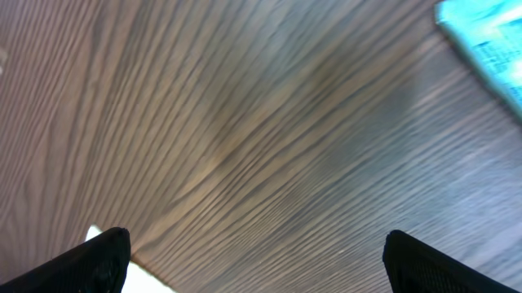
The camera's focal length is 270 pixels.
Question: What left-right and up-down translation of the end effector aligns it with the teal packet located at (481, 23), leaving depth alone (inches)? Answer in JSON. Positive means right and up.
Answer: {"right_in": 3.7, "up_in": 2.8}

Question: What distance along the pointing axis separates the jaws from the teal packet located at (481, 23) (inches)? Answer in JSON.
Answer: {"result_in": 2.0}

